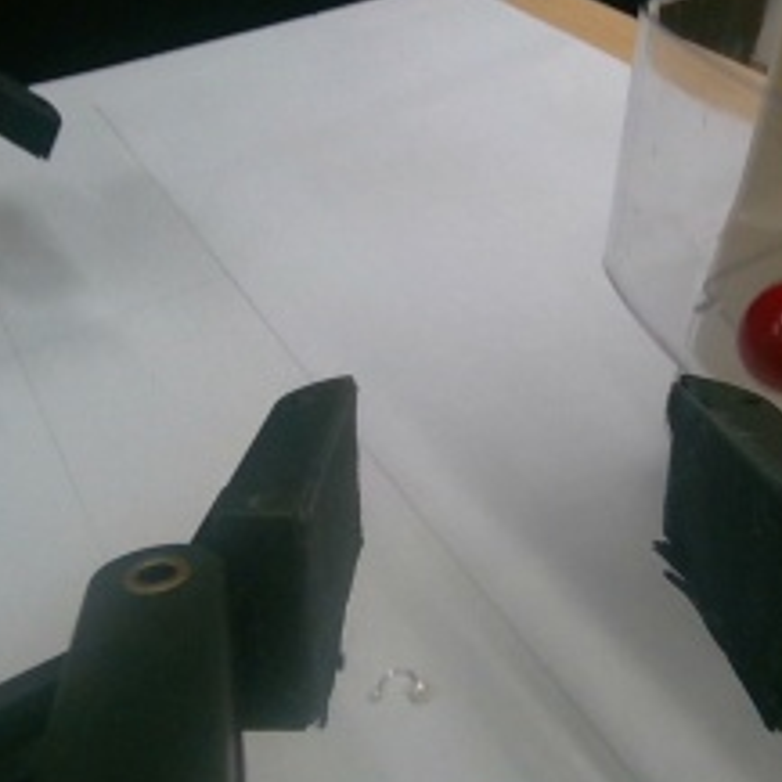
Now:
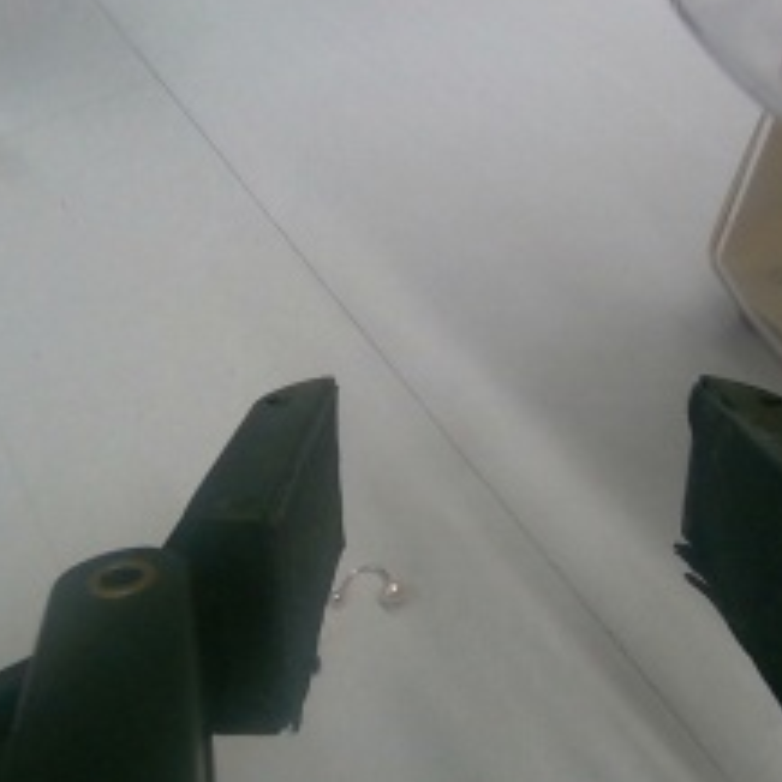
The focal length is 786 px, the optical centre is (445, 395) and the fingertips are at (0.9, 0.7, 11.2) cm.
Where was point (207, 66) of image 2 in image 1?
[266, 263]
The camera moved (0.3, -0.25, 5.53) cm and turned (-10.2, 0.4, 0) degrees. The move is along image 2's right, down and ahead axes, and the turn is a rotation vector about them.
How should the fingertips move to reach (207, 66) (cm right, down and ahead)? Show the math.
Same point in image 1: (266, 263)
Lens distortion: small
Without the rotation = (266, 263) rotated by (10.2, -0.4, 0) degrees = (252, 113)
Parallax in y = 113 - 66 = 47 px
Pixels from centre = 113 - 395 = -282 px
Depth = (focal length · move down - pixels from centre · move ahead) / parallax = (786 · (-0.25) - (-282) · 5.53) / 47 = (-196.5 - (-1559.46)) / 47 = 1362.96 / 47 = 29.0 cm
Right of the camera = (x - centre x) · depth / focal length = (207 - 445) · 29.0 / 786 = -8.8 cm
Down from the camera = (y - centre y) · depth / focal length = (66 - 395) · 29.0 / 786 = -12.1 cm
Offset = (right, down, depth) - fingertips = (-8.8, -12.1, 29.0) - (0.9, 0.7, 11.2) = (-9.7, -12.8, 17.8) cm
Between the fingers? no
